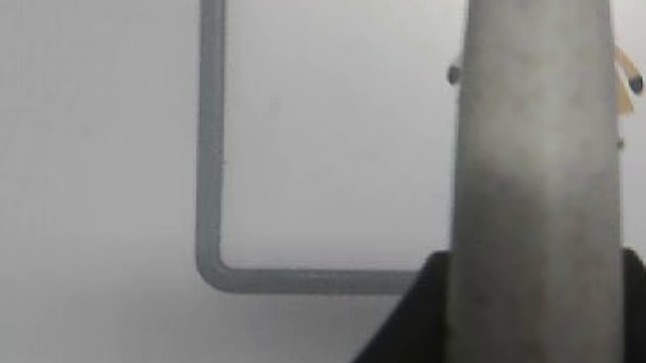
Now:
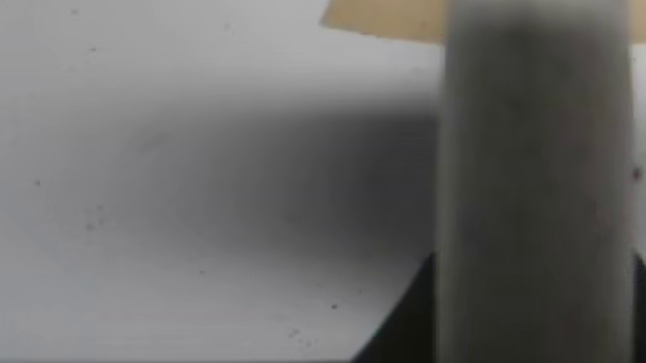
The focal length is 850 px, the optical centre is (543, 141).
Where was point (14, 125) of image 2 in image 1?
[307, 147]
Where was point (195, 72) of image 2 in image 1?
[397, 124]
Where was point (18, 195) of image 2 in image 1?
[304, 181]
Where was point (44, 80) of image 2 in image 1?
[324, 126]
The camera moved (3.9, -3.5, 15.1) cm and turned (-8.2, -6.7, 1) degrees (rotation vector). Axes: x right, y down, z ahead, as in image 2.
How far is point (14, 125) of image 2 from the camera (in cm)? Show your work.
Match in image 1: (307, 147)
Lens distortion: small
Corrected for the turn = (307, 147) rotated by (8.2, 6.7, -1) degrees = (409, 29)
Disparity in x = 409 − 14 = 395 px
Pixels from centre = 409 − 543 = -134 px
Depth = (focal length × move right − pixels from centre × move ahead) ÷ disparity = (850 × 3.9 − (-134) × 15.1) ÷ 395 = (3315 − (-2023.4)) ÷ 395 = 5338.4 ÷ 395 = 13.5 cm
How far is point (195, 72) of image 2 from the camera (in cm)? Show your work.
Match in image 1: (397, 124)
Lens distortion: small
Corrected for the turn = (397, 124) rotated by (8.2, 6.7, -1) degrees = (495, 4)
Disparity in x = 495 − 195 = 300 px
Pixels from centre = 495 − 543 = -48 px
Depth = (focal length × move right − pixels from centre × move ahead) ÷ disparity = (850 × 3.9 − (-48) × 15.1) ÷ 300 = (3315 − (-724.8)) ÷ 300 = 4039.8 ÷ 300 = 13.5 cm
